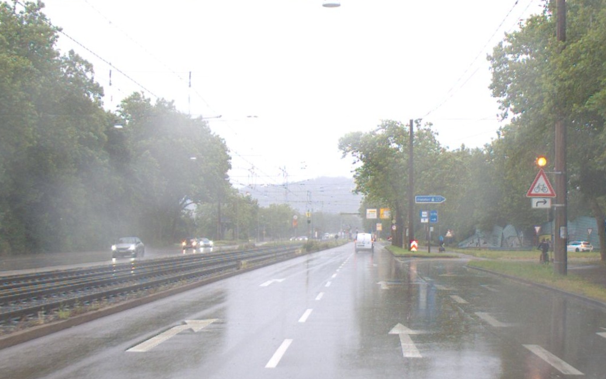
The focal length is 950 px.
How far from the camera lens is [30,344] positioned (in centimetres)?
1329

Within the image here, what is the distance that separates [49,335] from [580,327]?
25.5 meters

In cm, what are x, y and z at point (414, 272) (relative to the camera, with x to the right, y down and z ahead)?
(914, 646, 7700)

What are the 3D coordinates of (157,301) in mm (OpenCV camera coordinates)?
(-3263, 2421, 21516)

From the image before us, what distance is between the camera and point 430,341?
76.2m

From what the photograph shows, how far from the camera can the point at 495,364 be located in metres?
35.8

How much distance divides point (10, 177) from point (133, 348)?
197 feet

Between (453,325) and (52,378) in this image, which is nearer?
(52,378)

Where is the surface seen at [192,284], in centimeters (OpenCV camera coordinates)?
(-312, 261, 2730)

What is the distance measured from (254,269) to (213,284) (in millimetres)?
11928

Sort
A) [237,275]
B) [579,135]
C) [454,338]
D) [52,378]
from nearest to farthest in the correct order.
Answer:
[52,378]
[237,275]
[579,135]
[454,338]

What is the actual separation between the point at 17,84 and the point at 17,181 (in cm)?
960

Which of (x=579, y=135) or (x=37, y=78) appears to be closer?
(x=579, y=135)

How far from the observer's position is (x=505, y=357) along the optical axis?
35.9 meters

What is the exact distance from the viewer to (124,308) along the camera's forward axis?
18598mm

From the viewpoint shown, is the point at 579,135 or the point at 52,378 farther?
the point at 579,135

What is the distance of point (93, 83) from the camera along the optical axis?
73863mm

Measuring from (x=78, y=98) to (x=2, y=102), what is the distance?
13361 millimetres

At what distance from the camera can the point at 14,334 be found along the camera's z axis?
1371 centimetres

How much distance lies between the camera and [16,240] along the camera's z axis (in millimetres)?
72161

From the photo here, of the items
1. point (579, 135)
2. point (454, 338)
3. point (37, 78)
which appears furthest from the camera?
point (454, 338)

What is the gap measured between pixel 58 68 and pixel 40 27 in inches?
236

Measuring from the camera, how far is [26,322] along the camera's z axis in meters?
16.0
